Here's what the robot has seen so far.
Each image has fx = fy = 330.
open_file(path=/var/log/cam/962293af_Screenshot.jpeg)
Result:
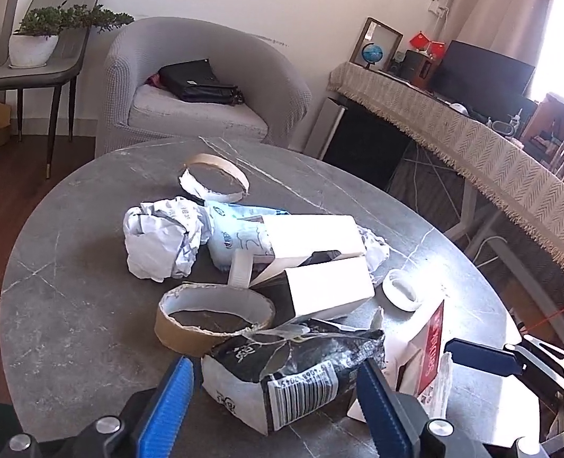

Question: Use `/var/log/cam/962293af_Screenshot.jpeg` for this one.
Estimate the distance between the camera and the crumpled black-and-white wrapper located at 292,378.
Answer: 0.105 metres

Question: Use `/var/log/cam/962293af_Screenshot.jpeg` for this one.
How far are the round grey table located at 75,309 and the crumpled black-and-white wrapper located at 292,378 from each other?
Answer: 0.121 metres

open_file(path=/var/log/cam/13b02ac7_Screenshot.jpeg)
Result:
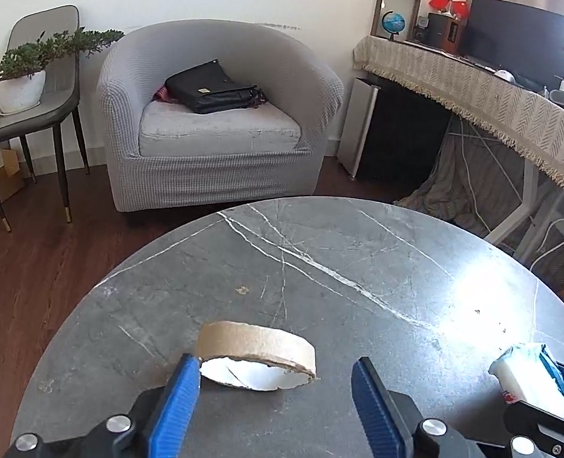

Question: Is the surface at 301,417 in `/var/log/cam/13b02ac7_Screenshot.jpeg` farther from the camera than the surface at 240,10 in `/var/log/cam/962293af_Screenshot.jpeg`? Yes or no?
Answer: no

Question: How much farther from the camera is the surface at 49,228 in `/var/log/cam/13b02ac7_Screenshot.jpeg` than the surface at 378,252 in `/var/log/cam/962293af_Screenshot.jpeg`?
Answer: 0.758 metres

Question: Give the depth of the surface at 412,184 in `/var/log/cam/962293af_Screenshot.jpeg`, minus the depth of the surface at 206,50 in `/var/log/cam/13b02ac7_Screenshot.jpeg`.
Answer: 0.527 metres

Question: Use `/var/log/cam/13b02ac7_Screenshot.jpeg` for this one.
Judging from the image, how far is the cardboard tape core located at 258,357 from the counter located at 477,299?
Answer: 0.204 metres

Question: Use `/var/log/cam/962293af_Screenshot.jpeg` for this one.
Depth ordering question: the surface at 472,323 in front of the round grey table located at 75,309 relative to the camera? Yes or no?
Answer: no

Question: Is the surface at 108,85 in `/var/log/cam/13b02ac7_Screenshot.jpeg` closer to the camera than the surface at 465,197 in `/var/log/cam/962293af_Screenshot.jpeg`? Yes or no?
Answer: yes

